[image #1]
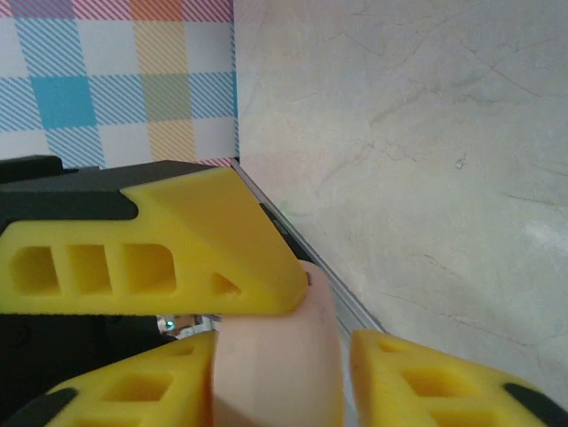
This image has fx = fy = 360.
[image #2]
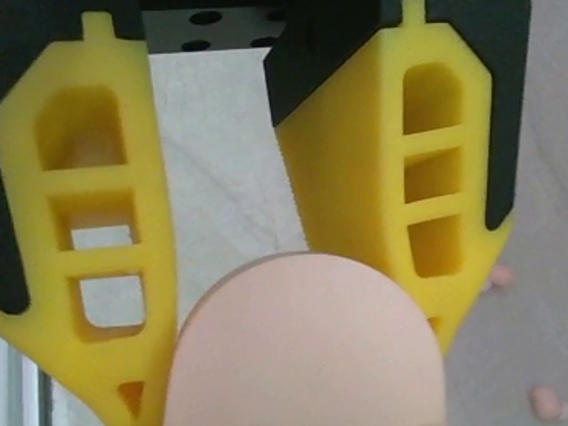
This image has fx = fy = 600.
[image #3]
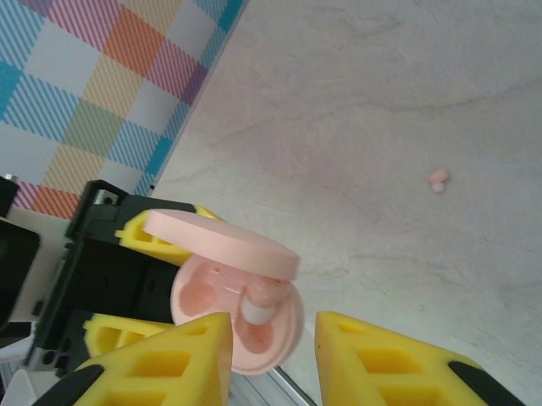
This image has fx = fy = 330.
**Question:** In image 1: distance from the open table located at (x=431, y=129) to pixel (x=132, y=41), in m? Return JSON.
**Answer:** {"value_m": 0.591}

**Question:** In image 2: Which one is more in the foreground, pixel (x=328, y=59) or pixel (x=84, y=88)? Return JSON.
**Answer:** {"value": "pixel (x=84, y=88)"}

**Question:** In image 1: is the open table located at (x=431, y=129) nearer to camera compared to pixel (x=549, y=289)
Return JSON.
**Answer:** {"value": false}

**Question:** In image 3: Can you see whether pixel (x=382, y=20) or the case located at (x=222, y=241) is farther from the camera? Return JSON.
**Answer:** {"value": "pixel (x=382, y=20)"}

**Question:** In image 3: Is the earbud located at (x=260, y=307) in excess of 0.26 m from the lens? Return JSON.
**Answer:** {"value": false}

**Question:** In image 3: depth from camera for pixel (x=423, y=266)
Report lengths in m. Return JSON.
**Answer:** {"value_m": 0.352}

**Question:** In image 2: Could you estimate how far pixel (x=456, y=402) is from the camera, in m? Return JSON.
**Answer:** {"value_m": 0.374}

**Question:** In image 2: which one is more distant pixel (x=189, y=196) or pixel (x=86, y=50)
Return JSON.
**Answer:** {"value": "pixel (x=189, y=196)"}

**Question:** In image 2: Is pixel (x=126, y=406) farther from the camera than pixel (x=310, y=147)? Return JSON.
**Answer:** {"value": false}

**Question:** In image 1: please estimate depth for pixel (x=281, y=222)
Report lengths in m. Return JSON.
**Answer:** {"value_m": 0.535}

